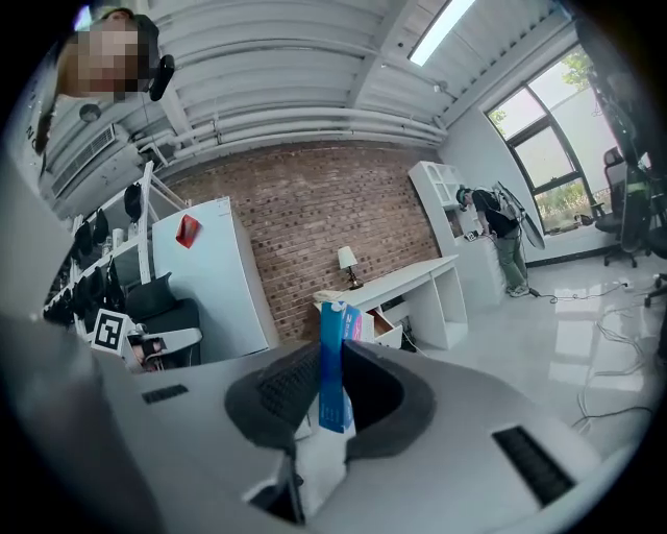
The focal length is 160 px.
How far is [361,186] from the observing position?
168.7 cm

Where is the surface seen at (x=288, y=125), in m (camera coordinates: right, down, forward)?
(-0.452, -1.419, 1.263)

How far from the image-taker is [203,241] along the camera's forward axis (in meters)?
0.67

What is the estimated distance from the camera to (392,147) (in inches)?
76.96

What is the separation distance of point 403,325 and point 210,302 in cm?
162.8

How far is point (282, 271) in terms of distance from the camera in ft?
4.43

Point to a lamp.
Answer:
[346,261]

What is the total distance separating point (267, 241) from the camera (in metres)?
1.35

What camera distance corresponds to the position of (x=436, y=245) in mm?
1882

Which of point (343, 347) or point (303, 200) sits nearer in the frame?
point (343, 347)

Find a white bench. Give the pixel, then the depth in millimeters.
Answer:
[406, 277], 1085 millimeters

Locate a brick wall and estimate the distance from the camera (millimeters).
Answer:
(314, 209), 1503 millimeters

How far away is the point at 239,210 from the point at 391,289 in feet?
4.78

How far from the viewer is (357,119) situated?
1507 mm

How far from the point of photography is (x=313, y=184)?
153.6cm

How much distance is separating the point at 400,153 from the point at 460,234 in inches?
57.17

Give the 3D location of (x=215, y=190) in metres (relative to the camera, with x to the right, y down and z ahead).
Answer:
(-1.162, -0.740, 1.263)

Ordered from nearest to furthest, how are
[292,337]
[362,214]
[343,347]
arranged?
[343,347] → [292,337] → [362,214]

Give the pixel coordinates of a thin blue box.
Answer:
(334, 387)

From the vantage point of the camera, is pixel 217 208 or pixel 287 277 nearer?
pixel 217 208

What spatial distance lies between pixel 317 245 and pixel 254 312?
895 mm
